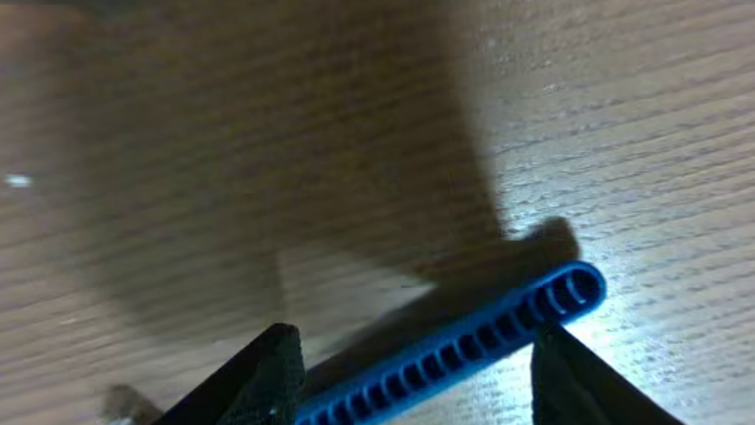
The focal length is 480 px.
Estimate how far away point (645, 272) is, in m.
0.107
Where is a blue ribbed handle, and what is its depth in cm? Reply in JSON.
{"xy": [491, 332], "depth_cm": 10.2}
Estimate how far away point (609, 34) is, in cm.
9.1
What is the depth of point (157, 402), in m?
0.109
